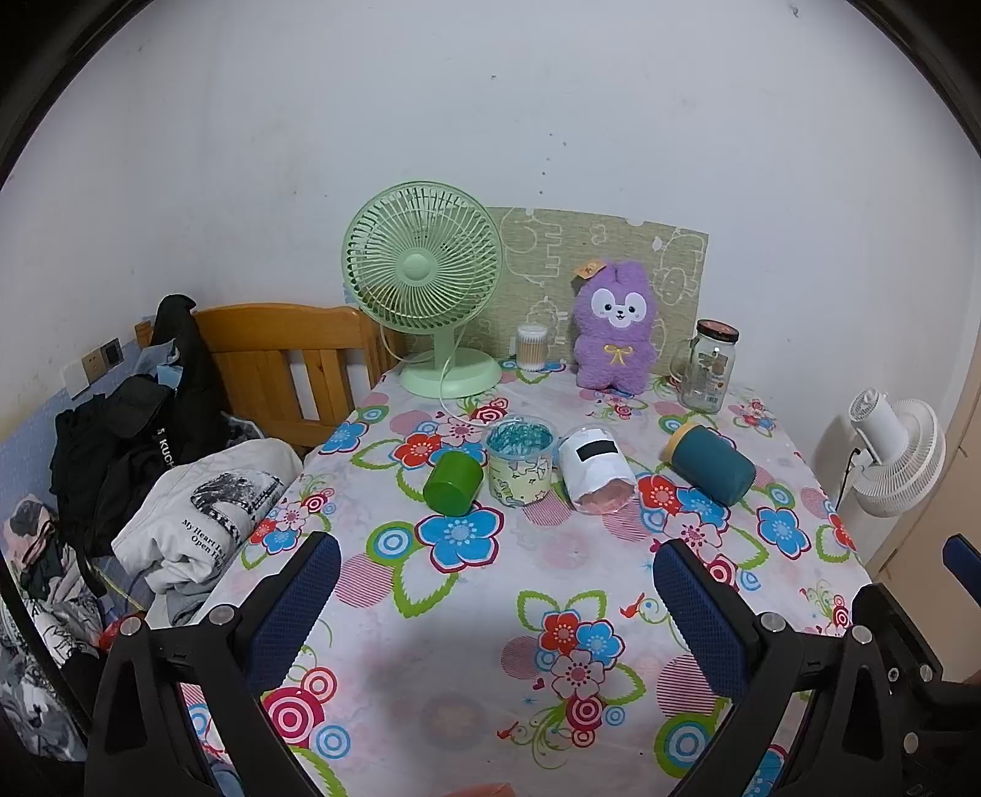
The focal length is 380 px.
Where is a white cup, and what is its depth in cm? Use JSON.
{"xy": [596, 469], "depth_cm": 35.2}
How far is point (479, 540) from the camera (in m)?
0.353
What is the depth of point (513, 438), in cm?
41.4
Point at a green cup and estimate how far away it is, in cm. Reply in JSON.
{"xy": [452, 483], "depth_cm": 35.4}
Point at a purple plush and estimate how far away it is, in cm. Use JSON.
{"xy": [614, 335], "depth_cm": 56.3}
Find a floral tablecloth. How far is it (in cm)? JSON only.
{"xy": [479, 638], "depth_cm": 26.4}
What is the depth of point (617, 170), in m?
0.500
